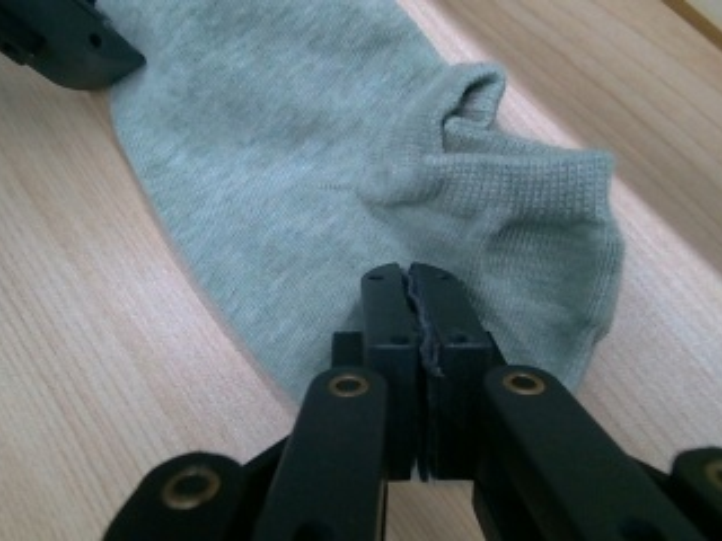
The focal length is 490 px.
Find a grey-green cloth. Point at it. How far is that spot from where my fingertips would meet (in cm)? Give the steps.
Where the fingertips would meet: pixel (401, 298), depth: about 11.2 cm
Grey-green cloth: pixel (328, 163), depth: about 10.8 cm
Ahead = object depth - fingertip depth = 10.8 - 11.2 = -0.4 cm
Right of the fingertips: about -1.6 cm
Down from the fingertips: about -3.0 cm
Straight-line distance = sqrt(ahead^2 + right^2 + down^2) = sqrt((-0.4)^2 + (-1.6)^2 + (-3.0)^2) = 3.4 cm
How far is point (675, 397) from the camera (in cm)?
10.8
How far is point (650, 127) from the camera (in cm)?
12.0
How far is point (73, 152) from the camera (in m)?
0.133
